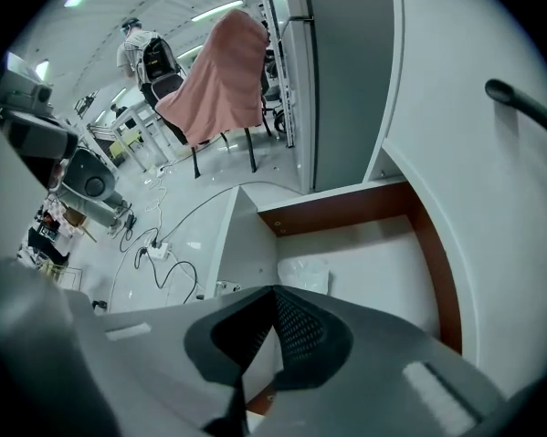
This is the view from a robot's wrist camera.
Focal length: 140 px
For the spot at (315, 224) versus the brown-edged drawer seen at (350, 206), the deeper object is the spot at (315, 224).
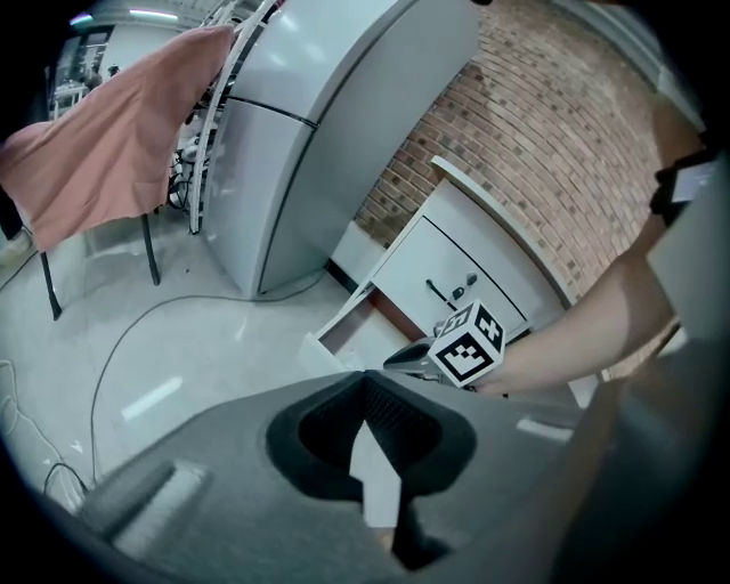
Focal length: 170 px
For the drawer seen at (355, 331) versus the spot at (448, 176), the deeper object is the drawer seen at (355, 331).
